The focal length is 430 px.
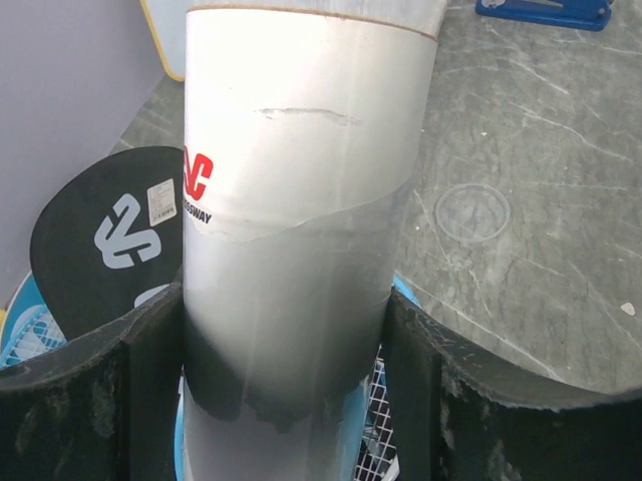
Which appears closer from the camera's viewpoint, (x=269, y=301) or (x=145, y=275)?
(x=269, y=301)

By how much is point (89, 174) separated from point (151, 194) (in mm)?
107

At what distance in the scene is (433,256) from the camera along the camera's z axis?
0.411m

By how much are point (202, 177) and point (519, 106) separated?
1.532 feet

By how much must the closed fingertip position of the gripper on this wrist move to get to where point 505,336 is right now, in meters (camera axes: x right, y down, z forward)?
(0.163, 0.060, 0.211)

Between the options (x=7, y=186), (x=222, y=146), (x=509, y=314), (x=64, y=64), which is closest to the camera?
(x=222, y=146)

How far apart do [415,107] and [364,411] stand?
0.089m

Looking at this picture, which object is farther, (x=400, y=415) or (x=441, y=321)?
(x=441, y=321)

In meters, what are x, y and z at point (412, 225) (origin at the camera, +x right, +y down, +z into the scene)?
(0.091, -0.014, 0.434)

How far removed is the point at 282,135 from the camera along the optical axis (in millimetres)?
89

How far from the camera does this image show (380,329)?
125 millimetres

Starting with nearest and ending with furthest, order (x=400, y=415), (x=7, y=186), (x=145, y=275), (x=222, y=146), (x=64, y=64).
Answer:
(x=222, y=146) → (x=400, y=415) → (x=145, y=275) → (x=7, y=186) → (x=64, y=64)

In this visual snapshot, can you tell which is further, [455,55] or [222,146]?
[455,55]

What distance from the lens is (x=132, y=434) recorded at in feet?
0.300

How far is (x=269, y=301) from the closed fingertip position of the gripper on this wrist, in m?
0.047

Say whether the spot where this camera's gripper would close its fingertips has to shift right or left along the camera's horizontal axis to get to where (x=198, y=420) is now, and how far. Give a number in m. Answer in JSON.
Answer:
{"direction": "left", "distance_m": 0.024}

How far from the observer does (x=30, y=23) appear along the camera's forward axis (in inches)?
19.20

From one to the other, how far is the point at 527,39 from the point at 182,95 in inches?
18.52

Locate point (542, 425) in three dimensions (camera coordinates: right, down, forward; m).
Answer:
(0.025, 0.021, 0.049)

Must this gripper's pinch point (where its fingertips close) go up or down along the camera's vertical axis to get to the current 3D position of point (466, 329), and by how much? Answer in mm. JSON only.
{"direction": "down", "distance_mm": 57}

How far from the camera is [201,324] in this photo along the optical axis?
0.371 ft

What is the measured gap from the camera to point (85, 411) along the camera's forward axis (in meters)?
0.071

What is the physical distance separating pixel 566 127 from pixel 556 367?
0.816 feet

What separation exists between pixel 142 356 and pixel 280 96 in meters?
0.065

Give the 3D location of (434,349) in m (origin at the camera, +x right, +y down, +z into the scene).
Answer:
(0.024, 0.023, 0.091)

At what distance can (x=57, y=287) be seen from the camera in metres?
0.457

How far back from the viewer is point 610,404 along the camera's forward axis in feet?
0.139
